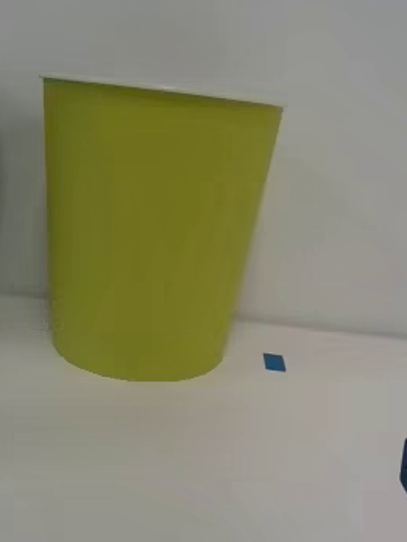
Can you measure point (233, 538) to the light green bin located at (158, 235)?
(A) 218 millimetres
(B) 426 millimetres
(A)
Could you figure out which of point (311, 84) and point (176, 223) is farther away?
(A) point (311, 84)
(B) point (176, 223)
(A)
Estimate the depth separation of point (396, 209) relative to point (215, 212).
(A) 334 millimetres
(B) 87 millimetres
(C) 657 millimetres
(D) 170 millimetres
(D)
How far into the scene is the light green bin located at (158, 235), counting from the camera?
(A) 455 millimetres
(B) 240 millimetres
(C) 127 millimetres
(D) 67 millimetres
(A)
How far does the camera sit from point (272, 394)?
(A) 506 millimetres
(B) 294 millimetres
(A)
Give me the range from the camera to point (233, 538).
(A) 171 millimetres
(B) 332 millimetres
(B)
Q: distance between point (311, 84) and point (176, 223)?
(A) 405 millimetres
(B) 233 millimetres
(B)
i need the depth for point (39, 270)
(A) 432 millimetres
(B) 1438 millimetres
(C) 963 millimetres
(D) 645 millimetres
(D)
